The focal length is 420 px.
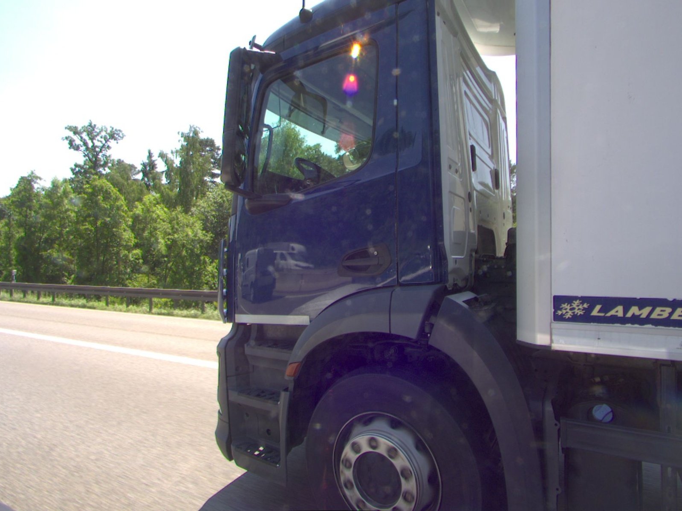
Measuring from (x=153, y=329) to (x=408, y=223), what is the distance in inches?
372

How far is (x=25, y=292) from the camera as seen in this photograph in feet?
63.4

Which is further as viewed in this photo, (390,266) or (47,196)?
(47,196)

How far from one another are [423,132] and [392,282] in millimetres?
702

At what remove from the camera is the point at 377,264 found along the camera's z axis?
209cm

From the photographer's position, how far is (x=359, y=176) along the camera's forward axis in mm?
2393

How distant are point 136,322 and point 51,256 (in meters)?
37.2

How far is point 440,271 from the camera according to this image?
1.94m

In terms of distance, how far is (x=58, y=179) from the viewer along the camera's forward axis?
34.8m

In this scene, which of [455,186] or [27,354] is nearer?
[455,186]

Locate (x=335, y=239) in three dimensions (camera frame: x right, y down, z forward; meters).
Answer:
(-0.03, -0.08, 2.24)

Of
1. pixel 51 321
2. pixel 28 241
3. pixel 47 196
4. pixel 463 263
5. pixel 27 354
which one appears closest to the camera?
pixel 463 263

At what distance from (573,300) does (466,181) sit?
0.69m

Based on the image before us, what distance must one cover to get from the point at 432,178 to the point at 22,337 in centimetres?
1015

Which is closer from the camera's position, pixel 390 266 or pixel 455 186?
pixel 455 186

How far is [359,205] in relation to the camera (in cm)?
217

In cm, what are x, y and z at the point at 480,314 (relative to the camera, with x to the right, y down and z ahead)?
(79, 32, 238)

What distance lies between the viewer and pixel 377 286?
2.11 m

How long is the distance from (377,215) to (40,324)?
11.9 m

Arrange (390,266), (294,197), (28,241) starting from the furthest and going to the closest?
(28,241)
(294,197)
(390,266)

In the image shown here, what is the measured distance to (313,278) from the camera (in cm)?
231

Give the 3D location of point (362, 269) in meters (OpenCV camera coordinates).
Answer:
(0.11, 0.07, 2.13)

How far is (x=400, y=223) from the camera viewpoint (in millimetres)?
2053
